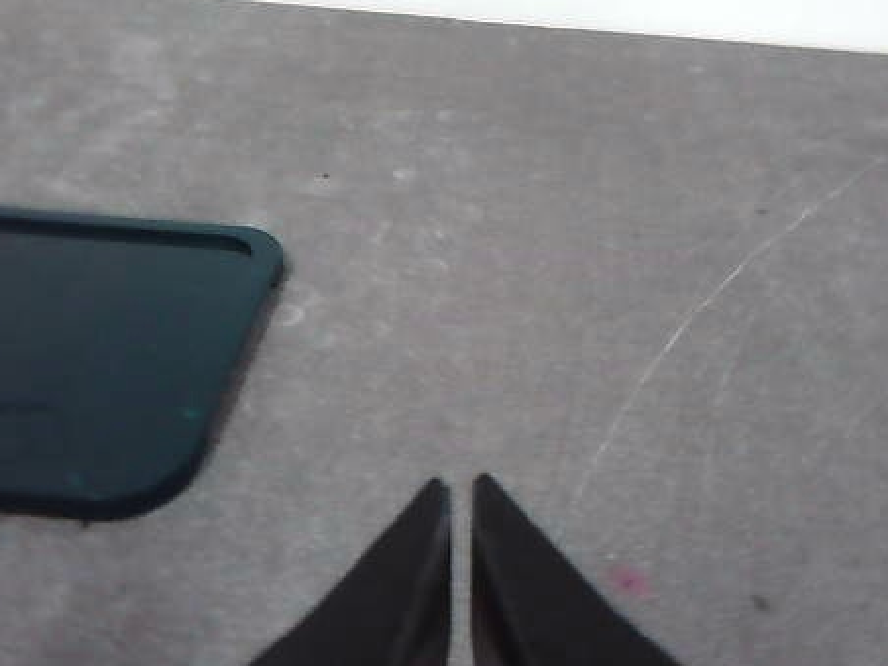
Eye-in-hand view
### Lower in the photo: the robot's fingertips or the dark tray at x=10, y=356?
The robot's fingertips

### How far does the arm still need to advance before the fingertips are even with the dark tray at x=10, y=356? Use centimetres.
18.2 cm

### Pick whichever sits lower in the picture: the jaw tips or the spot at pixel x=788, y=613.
The spot at pixel x=788, y=613

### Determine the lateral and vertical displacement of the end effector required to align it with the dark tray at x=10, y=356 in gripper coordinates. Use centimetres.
Left: 15.8 cm; down: 6.3 cm

